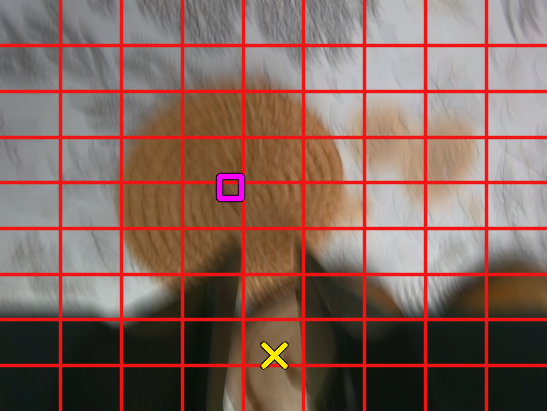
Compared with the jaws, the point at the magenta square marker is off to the left.
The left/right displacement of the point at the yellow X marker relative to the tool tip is 3 mm right.
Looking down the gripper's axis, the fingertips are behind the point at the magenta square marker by 15 mm.
